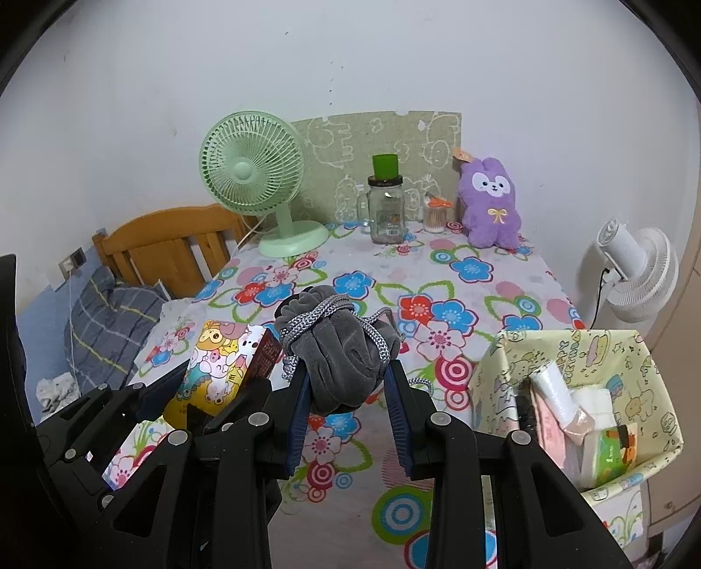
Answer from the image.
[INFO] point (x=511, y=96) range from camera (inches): 16.1
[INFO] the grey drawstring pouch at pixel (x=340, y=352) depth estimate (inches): 4.3
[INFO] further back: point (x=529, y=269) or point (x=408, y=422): point (x=529, y=269)
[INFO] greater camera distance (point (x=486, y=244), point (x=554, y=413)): point (x=486, y=244)
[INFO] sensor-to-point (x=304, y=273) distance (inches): 20.0
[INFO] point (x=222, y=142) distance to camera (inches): 15.4
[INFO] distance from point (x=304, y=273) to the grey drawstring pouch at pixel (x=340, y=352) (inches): 16.2
